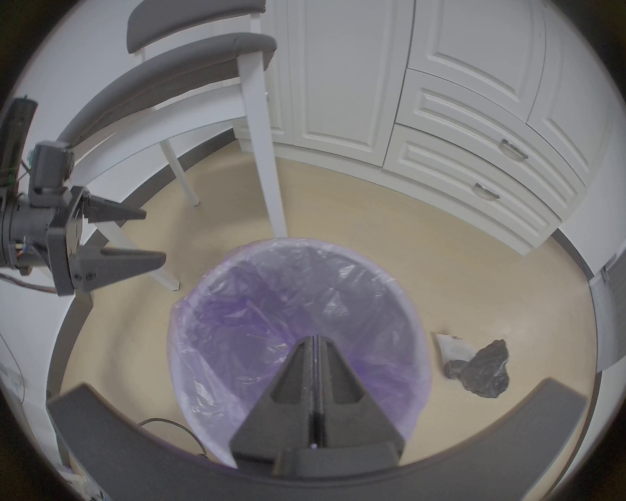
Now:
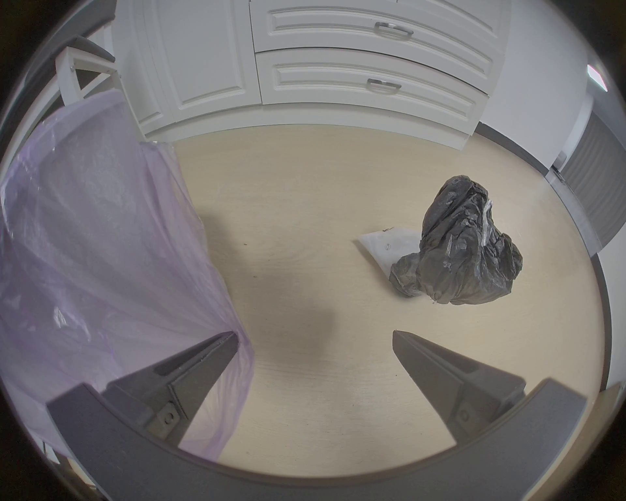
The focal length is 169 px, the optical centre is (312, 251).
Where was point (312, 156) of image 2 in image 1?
[417, 243]
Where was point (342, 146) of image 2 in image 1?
[439, 238]
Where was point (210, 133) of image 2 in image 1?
[324, 170]
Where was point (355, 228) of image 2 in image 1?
[435, 324]
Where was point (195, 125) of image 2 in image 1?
[312, 156]
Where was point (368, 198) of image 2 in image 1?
[448, 301]
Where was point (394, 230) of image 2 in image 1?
[459, 341]
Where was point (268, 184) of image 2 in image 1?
[384, 263]
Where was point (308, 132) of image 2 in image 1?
[413, 210]
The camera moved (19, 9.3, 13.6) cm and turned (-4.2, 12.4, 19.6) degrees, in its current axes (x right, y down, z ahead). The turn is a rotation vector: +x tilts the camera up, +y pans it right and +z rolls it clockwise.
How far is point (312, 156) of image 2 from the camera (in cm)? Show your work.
Same point in image 1: (417, 243)
Lens distortion: too large to triangulate
Depth by eye ≈ 40.5 cm
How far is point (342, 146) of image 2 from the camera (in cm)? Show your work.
Same point in image 1: (439, 238)
Lens distortion: too large to triangulate
Depth by eye ≈ 43.6 cm
